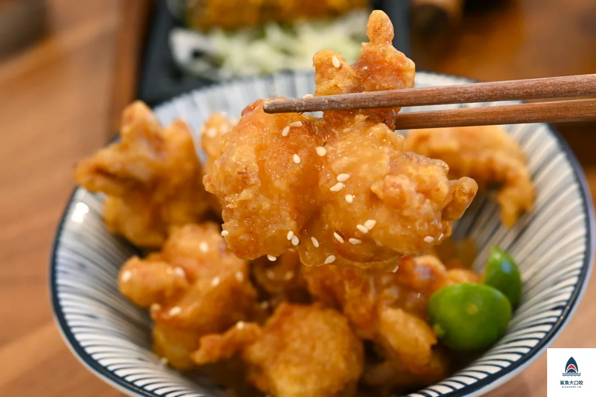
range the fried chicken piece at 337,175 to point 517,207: 10.1 cm
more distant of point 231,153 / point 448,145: point 448,145
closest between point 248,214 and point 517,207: point 248,214
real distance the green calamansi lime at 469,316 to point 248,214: 8.3 cm
